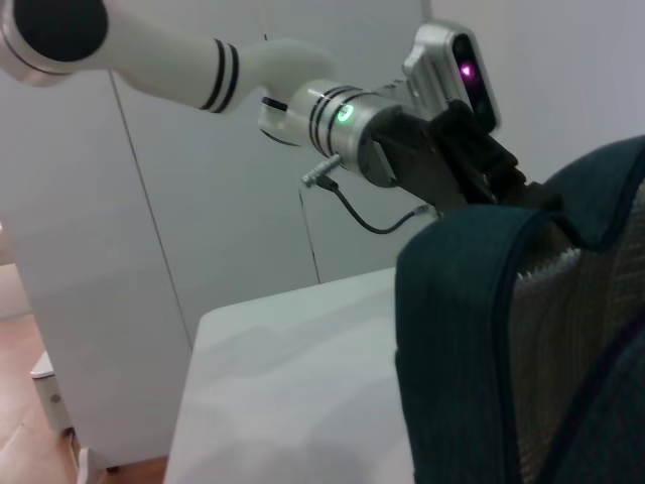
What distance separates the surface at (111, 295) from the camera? Depth: 157.5 cm.
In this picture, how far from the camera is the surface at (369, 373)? Its depth is about 53.4 cm.
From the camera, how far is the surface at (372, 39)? The camera is 143.5 cm from the surface at (372, 39).
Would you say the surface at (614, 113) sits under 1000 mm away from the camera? Yes.
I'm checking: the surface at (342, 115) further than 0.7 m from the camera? No.
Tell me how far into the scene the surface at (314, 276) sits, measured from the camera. About 160.1 cm from the camera.
